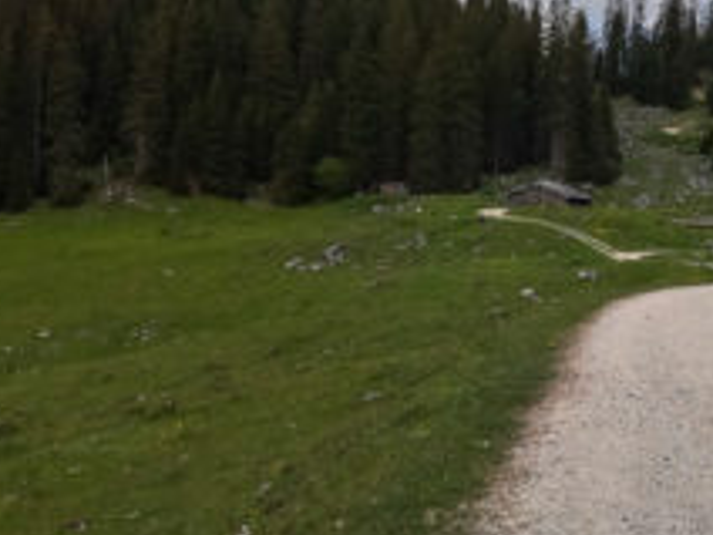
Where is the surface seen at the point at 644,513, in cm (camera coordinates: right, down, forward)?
(443, 366, 1914)

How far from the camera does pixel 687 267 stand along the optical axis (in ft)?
199

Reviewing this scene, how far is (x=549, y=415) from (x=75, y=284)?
56.7 metres

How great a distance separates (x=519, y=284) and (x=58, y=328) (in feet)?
77.7

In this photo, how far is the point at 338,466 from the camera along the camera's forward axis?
24042mm

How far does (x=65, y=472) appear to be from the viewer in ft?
99.6

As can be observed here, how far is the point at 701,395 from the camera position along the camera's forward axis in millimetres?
27276

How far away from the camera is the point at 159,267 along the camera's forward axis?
81.7m

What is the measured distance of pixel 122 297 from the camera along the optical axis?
7211cm

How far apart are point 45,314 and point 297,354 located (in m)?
29.5

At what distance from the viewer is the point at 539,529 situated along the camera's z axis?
18658 mm

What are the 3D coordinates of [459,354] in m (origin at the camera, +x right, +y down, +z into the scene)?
(3.08, 2.35, 35.37)

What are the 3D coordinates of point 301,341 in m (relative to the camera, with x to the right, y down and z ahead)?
(-1.49, 2.54, 46.70)

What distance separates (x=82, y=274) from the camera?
82895mm

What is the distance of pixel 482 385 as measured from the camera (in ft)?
94.7
